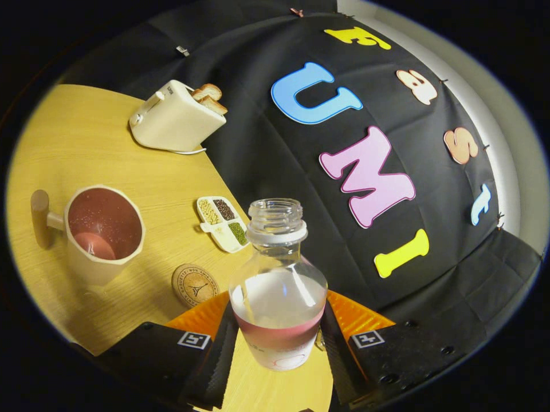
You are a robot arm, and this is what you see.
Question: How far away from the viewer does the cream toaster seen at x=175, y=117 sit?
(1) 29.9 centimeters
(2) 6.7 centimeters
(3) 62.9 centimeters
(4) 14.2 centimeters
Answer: 1

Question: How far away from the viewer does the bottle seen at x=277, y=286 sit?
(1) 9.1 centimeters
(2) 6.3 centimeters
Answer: 1

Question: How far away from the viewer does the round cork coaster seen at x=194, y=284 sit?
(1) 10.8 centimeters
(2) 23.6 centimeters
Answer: 2

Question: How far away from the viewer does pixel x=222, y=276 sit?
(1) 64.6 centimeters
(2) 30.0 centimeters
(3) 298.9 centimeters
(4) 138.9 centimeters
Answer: 2

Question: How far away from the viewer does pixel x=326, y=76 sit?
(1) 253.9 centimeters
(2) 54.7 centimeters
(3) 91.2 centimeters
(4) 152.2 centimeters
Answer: 2

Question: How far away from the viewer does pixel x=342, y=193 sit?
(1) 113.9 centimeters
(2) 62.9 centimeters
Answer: 2

